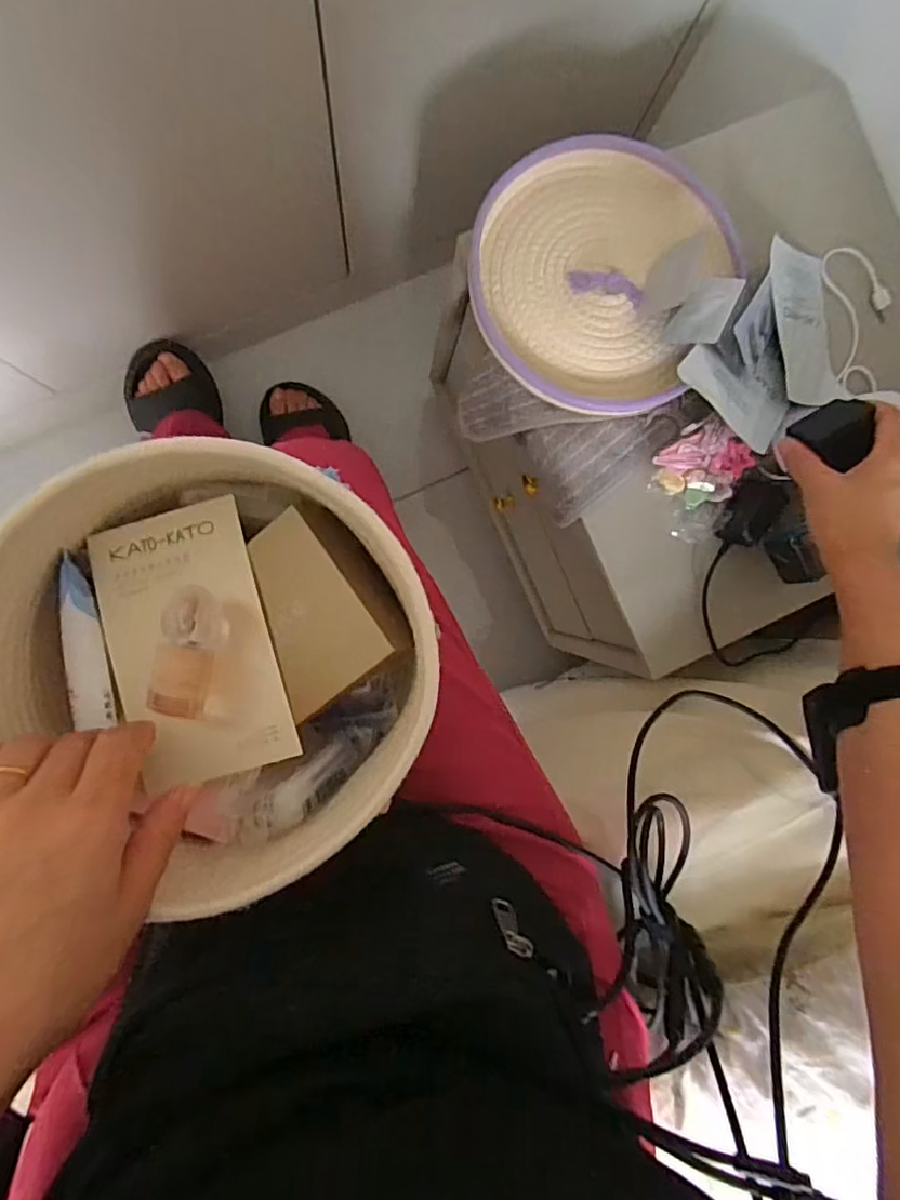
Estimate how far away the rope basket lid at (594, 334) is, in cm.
50.6
